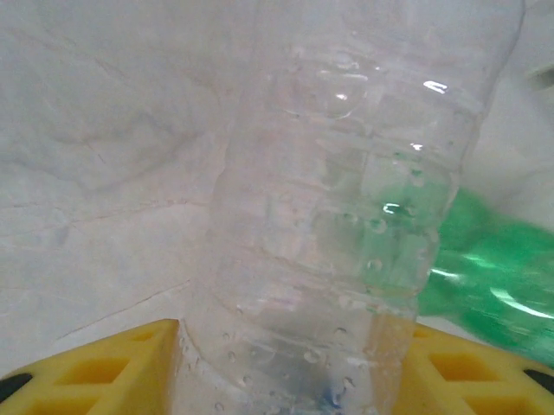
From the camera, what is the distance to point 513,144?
0.639ft

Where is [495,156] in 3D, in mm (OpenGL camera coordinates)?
(129, 30, -194)

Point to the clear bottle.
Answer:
[329,216]

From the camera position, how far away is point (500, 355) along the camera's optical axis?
69mm

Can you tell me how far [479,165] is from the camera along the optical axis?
193 millimetres

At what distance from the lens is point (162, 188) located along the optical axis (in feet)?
0.570

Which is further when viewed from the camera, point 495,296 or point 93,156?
point 93,156

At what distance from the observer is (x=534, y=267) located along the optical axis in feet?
0.448

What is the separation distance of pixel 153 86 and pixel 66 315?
12.4 centimetres

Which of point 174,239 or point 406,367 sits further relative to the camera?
point 174,239

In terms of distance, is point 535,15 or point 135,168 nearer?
point 135,168

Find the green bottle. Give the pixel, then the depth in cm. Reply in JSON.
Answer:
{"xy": [492, 277], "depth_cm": 13.5}

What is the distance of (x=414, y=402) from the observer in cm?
6.9

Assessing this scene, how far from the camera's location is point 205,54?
17.5 centimetres

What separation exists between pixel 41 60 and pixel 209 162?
0.096 m

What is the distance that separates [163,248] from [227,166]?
0.054 meters

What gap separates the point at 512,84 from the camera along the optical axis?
0.635 ft

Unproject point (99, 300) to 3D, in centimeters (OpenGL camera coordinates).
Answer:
(-8.8, -4.7, -17.1)
